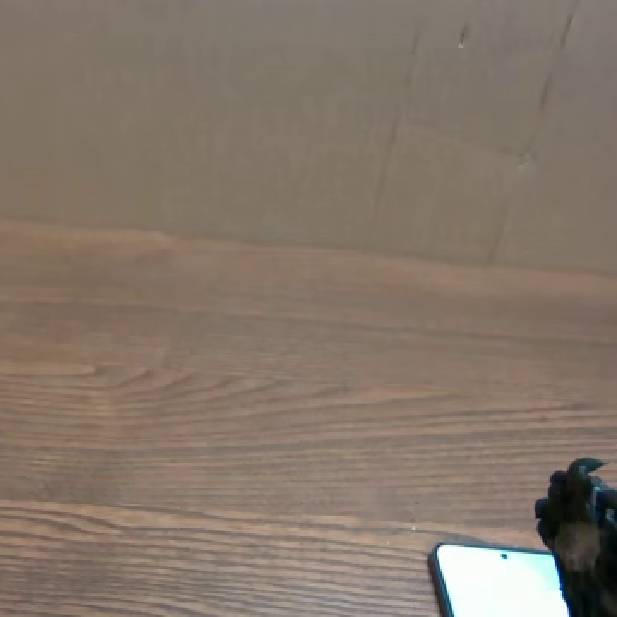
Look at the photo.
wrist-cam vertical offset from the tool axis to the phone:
down 17 centimeters
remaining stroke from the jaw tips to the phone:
12 centimeters
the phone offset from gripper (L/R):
right 12 centimeters
